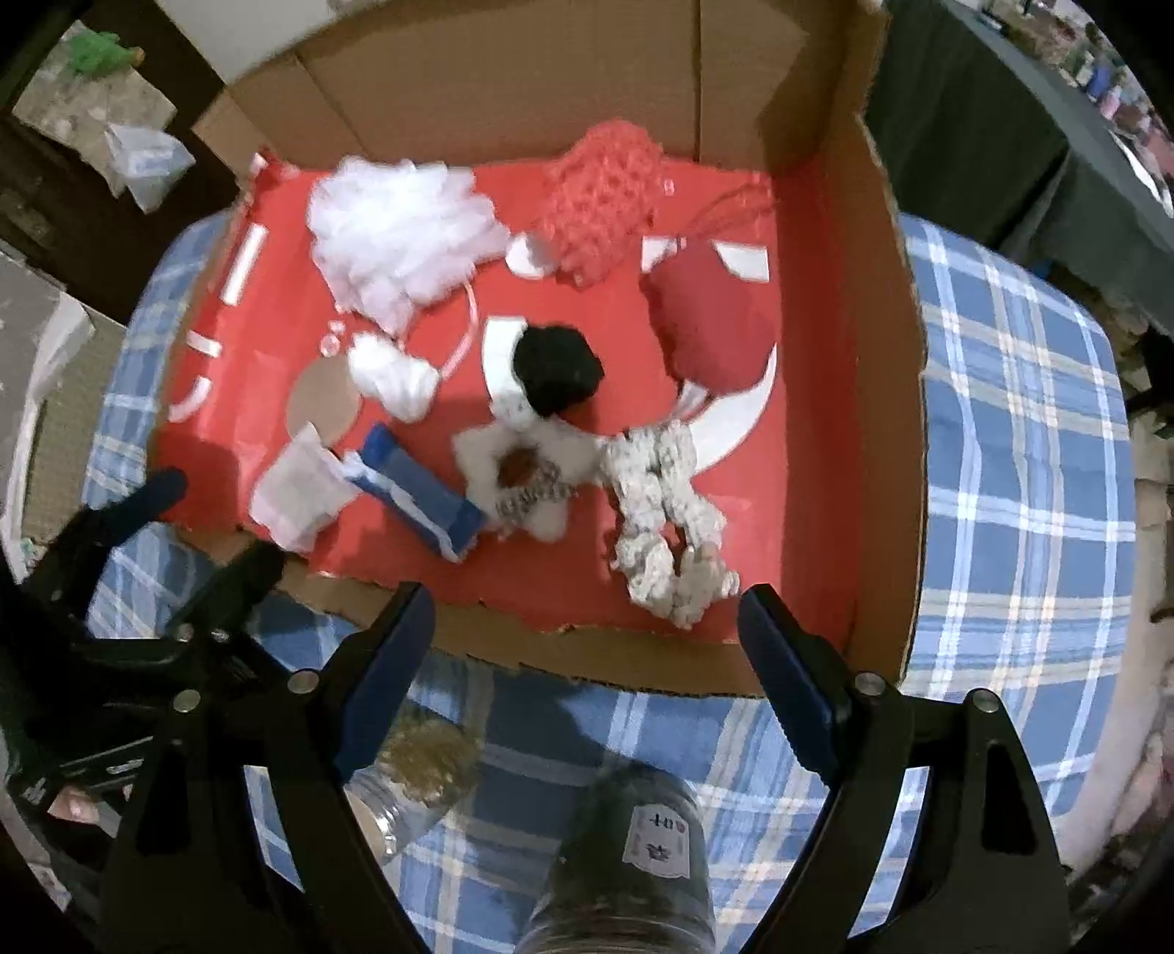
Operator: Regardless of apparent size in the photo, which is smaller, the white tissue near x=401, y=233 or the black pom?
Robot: the black pom
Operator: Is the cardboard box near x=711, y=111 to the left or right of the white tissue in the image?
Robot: right
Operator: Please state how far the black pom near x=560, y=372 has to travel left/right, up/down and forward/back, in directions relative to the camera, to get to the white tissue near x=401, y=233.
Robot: left by 6.9 cm, up by 6.4 cm, back by 0.6 cm
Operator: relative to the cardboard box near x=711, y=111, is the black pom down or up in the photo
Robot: down
